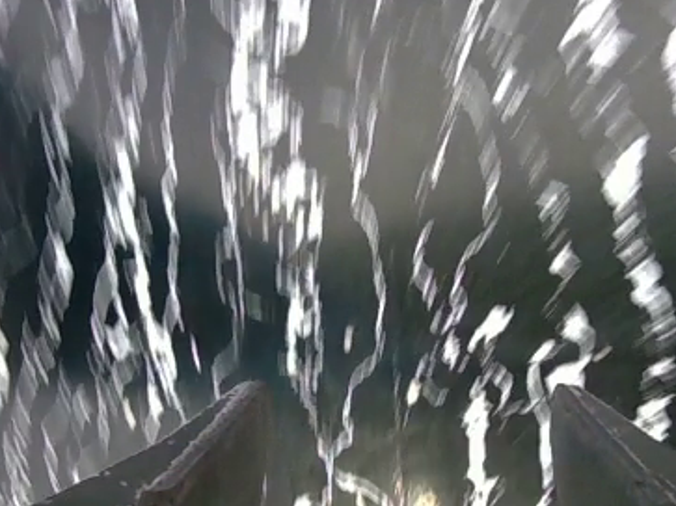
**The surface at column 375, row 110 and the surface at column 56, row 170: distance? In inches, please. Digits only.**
9.9

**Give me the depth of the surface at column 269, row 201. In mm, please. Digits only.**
457

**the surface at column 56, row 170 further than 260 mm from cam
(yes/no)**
Yes.

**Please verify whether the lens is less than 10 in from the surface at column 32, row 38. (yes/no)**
No.

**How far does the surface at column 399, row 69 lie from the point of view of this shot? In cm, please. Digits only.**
43.9

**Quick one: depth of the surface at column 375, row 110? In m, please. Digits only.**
0.439

